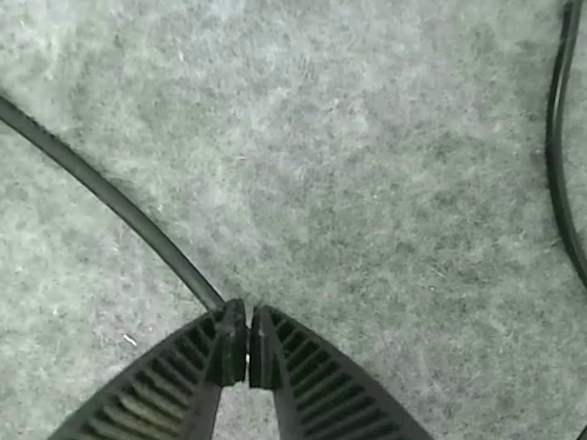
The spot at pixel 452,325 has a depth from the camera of 156 mm.
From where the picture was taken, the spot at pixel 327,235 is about 152 mm away.
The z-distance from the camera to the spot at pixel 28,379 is 151 mm.
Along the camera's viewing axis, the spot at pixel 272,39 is 148 mm out.
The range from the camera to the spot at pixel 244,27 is 148 mm.
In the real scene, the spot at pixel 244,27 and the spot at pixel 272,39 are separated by 8 mm, point to point.
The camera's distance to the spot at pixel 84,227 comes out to 149 mm.
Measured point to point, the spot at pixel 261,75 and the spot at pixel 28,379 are 109 mm apart.
